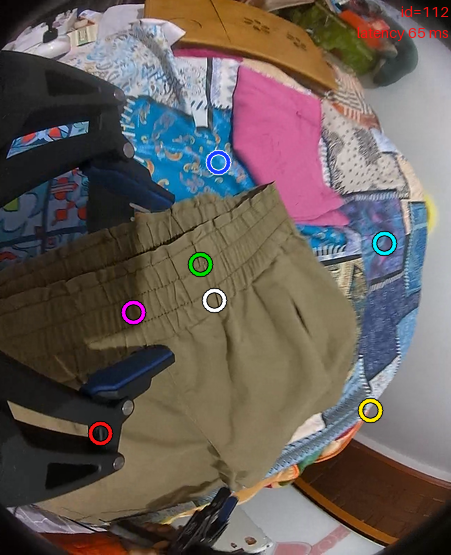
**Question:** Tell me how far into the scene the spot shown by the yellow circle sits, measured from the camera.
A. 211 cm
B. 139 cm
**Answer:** B.

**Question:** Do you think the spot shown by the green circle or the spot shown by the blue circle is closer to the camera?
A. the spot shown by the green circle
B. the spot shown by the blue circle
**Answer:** A.

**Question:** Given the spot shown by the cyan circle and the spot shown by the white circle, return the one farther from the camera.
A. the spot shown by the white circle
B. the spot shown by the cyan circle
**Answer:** B.

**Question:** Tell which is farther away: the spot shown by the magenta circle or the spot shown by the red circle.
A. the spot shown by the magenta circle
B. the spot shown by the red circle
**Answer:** A.

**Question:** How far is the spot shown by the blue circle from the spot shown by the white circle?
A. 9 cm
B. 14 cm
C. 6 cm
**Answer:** B.

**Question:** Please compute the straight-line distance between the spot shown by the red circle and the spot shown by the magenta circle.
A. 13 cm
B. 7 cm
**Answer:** B.

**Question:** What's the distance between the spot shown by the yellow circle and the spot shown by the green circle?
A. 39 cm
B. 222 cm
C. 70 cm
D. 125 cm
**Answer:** B.

